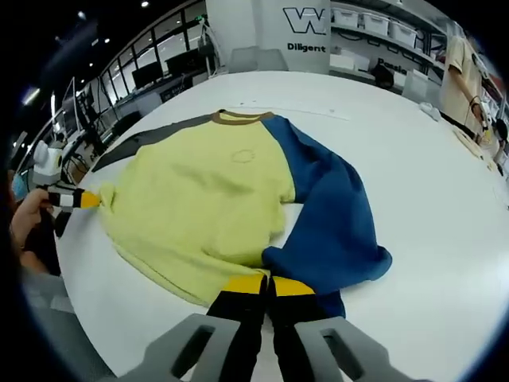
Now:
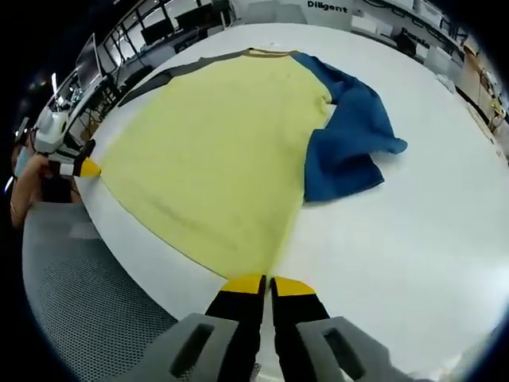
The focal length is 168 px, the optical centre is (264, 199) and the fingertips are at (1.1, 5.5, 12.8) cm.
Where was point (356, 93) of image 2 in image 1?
[333, 182]
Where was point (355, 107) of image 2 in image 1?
[329, 206]
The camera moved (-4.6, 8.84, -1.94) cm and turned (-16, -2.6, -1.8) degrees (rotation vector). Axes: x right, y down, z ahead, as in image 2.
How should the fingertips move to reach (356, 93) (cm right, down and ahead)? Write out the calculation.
Match in image 1: (333, 182)
Lens distortion: too large to triangulate
Estimated depth ~ 16.9 cm
Right of the camera ~ 12.6 cm
Down from the camera ~ -14.4 cm
From the fingertips = (right, down, depth) - fingertips = (12.6, -14.4, 16.9) - (1.1, 5.5, 12.8) = (11.5, -19.9, 4.1) cm
Between the fingers? no
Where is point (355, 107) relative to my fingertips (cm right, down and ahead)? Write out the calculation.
Match in image 1: (329, 206)
Lens distortion: too large to triangulate
Estimated depth ~ 16.6 cm
Right of the camera ~ 11.6 cm
Down from the camera ~ -11.6 cm
From the fingertips = (right, down, depth) - fingertips = (11.6, -11.6, 16.6) - (1.1, 5.5, 12.8) = (10.5, -17.1, 3.8) cm
Between the fingers? no
